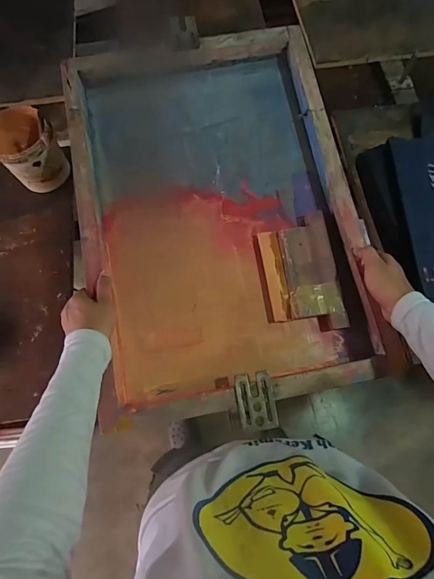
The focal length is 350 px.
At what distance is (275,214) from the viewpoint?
60.7 centimetres

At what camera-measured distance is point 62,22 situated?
1.01m

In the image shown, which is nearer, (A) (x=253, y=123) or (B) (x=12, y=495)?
(B) (x=12, y=495)

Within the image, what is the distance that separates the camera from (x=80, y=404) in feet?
1.35

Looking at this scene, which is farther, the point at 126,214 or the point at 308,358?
the point at 126,214

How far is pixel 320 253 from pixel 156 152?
0.34 meters

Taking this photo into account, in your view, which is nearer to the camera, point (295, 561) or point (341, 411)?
point (295, 561)

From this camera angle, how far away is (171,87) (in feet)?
2.17

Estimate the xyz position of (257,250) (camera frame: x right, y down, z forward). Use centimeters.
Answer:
(6.9, -6.6, 59.1)

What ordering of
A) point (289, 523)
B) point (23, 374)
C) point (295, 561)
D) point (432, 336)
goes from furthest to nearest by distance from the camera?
point (23, 374), point (432, 336), point (289, 523), point (295, 561)

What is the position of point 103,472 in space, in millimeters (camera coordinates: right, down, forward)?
(-442, 711, 1344)

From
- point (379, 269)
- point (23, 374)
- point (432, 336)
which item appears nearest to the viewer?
point (432, 336)

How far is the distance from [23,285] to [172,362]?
372 mm

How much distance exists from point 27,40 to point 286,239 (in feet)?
3.19

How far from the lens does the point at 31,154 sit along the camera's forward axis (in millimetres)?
679

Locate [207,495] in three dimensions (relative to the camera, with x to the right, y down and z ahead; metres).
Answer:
(-0.010, 0.231, 0.389)

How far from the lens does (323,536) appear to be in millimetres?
284

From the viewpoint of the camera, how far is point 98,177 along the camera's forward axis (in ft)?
2.05

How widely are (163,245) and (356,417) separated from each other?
3.997 ft

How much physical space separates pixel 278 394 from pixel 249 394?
0.135ft

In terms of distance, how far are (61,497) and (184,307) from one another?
0.30m

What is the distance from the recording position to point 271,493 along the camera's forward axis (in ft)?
1.19

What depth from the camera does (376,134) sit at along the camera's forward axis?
0.79 m
